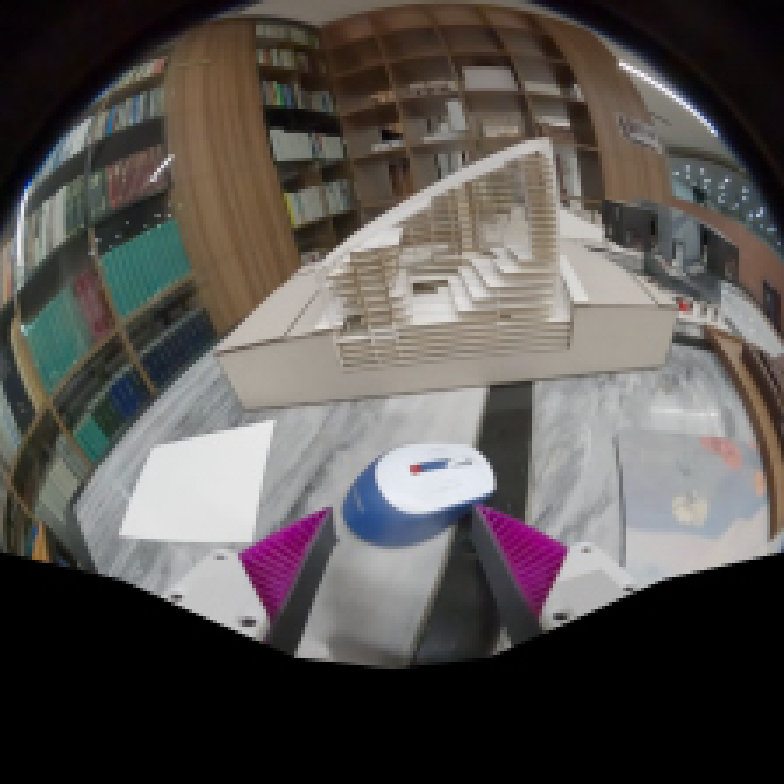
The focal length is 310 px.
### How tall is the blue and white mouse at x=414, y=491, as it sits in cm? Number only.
3.6

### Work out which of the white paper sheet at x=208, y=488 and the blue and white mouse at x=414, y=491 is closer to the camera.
blue and white mouse

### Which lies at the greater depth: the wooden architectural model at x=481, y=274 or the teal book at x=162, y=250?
teal book

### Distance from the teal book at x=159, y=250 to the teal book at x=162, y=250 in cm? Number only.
1.9

